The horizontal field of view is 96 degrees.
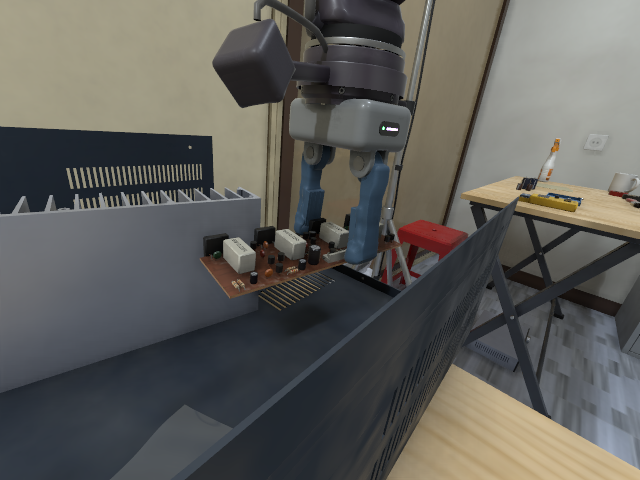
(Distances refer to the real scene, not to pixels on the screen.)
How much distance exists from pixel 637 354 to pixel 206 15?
7.230 feet

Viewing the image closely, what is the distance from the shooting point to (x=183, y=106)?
2.272 ft

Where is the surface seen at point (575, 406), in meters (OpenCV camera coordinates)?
(0.966, 0.630, 1.084)

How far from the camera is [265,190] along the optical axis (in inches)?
37.22

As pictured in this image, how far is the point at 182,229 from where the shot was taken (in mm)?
196

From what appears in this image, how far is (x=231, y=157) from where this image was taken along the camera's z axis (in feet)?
2.70

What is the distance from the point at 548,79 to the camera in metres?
1.69

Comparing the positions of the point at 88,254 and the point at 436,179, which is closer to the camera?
the point at 88,254

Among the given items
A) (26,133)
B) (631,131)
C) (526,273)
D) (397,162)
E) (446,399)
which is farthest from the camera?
(526,273)

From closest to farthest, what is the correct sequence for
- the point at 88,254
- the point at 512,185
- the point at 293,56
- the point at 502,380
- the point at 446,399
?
the point at 88,254 < the point at 446,399 < the point at 293,56 < the point at 502,380 < the point at 512,185

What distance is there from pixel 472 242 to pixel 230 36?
0.13 metres

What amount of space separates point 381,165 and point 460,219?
2.26 m

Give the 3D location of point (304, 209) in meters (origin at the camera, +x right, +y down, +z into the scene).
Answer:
(-0.013, -0.025, 0.235)

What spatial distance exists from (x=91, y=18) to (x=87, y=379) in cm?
67.5

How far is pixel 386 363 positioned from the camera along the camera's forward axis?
0.07 metres

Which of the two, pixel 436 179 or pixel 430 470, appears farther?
pixel 436 179

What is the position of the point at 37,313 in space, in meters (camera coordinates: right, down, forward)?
(-0.161, 0.042, 0.164)

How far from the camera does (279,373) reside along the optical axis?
0.655 ft

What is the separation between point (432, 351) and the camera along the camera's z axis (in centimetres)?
12.9

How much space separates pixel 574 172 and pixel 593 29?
0.75 m

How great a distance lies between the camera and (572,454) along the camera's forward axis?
17.0cm

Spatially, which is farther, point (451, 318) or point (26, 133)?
point (26, 133)

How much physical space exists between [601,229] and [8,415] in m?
1.10
